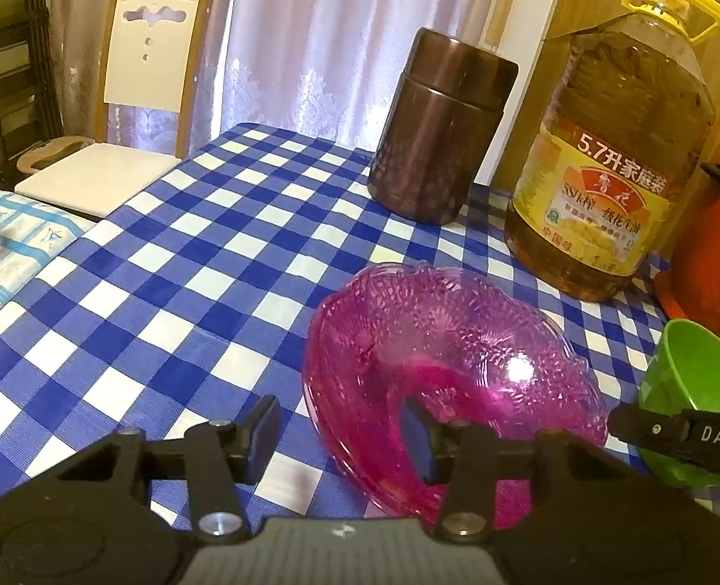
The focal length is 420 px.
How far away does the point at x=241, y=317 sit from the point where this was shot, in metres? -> 0.267
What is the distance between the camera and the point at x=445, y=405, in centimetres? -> 24.5
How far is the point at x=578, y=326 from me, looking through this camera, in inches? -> 14.1
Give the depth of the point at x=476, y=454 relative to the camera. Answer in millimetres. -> 88
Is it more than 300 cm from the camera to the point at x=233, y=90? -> no
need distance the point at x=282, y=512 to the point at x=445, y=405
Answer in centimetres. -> 11.8
